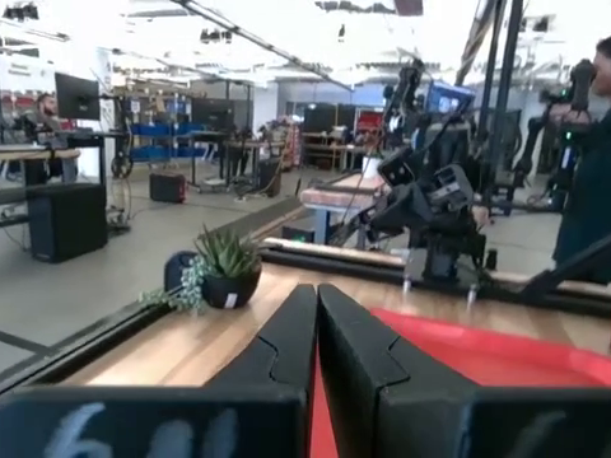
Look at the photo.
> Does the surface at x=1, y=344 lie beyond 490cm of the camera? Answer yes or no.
No
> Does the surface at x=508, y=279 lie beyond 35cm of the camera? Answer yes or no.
Yes
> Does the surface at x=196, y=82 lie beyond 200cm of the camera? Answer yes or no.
Yes
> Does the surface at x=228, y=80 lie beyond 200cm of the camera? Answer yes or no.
Yes
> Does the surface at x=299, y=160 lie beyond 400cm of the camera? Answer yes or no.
Yes
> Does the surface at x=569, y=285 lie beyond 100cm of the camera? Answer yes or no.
No
